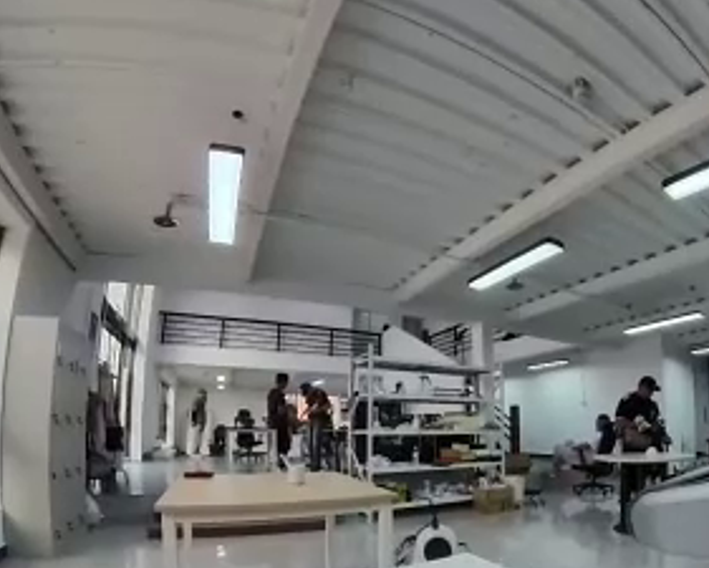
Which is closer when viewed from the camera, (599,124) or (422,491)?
(599,124)

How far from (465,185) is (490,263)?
4.331 ft

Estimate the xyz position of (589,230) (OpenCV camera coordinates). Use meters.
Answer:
(2.141, -0.595, 3.229)

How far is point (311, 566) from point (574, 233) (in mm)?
3671

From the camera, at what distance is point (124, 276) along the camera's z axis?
3.983m

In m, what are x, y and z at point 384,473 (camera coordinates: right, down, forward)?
(0.302, 2.085, 3.846)

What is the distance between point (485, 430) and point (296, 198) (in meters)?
3.346

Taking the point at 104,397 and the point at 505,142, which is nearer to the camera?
the point at 505,142

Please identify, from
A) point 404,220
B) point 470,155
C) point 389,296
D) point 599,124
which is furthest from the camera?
point 389,296

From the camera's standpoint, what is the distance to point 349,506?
1.411 metres

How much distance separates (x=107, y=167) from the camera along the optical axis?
8.965 feet

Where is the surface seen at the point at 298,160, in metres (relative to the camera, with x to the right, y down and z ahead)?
(-0.394, -0.878, 2.778)

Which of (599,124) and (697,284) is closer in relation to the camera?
(599,124)

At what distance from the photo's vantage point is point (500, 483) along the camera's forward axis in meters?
3.866

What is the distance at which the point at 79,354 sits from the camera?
309.1cm

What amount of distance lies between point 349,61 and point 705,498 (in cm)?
229.4

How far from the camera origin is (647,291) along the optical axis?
423.1 cm

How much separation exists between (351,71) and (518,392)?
16.986 feet

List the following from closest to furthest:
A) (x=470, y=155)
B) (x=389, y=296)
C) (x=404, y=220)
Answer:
(x=470, y=155)
(x=404, y=220)
(x=389, y=296)

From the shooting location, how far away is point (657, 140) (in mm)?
1903

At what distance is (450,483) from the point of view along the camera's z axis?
410.8cm

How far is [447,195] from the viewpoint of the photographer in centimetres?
306.7

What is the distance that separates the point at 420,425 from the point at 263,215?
9.052ft
